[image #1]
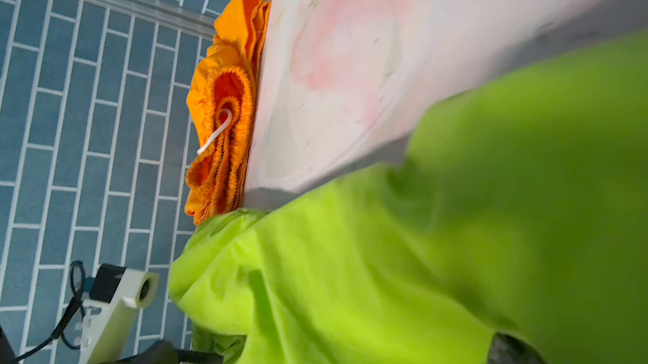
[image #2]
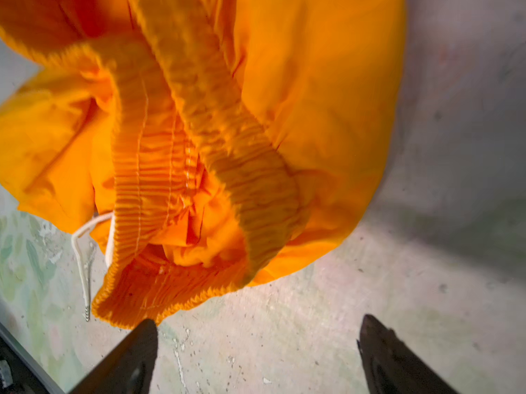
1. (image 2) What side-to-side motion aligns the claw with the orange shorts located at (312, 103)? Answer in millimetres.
right by 32
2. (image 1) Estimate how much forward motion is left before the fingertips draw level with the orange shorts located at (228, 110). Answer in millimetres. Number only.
320
